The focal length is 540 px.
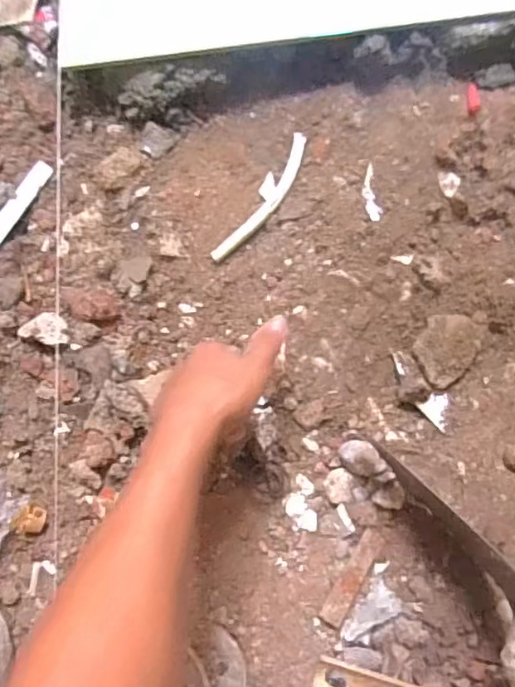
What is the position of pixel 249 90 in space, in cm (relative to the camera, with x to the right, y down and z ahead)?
(-0.8, -25.2, 54.1)

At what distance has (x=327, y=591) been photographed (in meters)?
0.468

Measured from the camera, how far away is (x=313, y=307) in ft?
1.632

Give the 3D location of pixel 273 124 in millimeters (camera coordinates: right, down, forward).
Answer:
(16, -217, 535)

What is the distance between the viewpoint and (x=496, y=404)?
46.4 centimetres

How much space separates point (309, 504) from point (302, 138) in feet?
1.126

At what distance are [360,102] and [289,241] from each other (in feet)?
0.494

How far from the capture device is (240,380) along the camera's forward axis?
378 mm

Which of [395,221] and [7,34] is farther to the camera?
[7,34]

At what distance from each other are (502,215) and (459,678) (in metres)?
0.398

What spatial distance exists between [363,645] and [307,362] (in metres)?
0.245

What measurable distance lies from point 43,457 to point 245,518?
19.8 centimetres

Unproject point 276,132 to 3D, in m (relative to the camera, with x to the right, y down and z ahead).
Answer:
(0.019, -0.208, 0.533)

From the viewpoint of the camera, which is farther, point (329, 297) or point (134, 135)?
point (134, 135)

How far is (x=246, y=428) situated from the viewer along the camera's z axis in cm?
50.9

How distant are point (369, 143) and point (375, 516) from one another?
341 millimetres

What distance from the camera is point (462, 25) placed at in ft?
1.560

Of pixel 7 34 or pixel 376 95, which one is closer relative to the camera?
pixel 376 95

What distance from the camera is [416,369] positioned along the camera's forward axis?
478 mm

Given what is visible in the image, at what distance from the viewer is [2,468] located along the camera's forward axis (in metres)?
0.530

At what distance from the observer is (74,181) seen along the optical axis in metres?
0.557
